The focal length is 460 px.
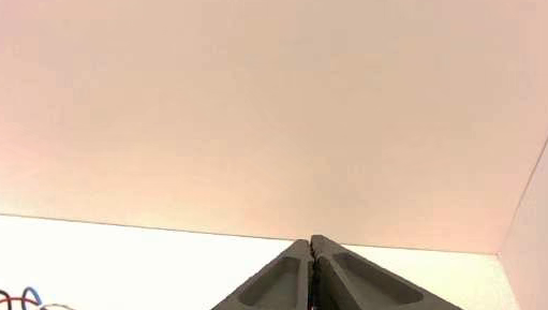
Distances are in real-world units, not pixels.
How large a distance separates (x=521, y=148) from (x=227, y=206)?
14.05 inches

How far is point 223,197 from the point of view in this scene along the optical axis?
22.76 inches

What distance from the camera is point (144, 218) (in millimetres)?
605

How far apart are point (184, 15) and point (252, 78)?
0.303ft

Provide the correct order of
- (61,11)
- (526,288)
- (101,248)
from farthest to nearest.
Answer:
(101,248), (526,288), (61,11)

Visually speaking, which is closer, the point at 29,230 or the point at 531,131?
the point at 531,131

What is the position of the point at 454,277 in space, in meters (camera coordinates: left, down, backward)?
(-0.228, 0.155, -0.565)

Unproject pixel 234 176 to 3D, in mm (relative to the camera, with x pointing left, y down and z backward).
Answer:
(48, 27, -560)

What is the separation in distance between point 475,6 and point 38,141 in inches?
19.96

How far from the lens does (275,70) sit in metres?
0.484

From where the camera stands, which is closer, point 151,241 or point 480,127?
point 480,127

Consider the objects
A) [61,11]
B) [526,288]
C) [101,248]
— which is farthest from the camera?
[101,248]

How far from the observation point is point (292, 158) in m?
0.540

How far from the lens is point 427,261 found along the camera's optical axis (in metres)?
0.585

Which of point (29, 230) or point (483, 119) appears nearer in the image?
point (483, 119)

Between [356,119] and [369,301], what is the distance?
1.412ft

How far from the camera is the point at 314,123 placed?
0.514 metres

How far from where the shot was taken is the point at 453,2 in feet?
1.433

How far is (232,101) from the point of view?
1.663ft

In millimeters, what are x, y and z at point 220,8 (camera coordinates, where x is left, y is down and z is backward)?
(52, -144, -455)

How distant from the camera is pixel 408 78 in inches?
18.86

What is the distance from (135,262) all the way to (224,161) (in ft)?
0.552
